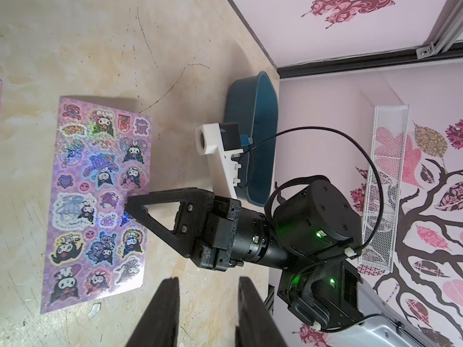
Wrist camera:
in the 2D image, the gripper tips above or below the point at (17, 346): above
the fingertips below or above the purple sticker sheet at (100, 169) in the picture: below
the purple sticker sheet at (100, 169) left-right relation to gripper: left
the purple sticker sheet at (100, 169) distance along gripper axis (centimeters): 14
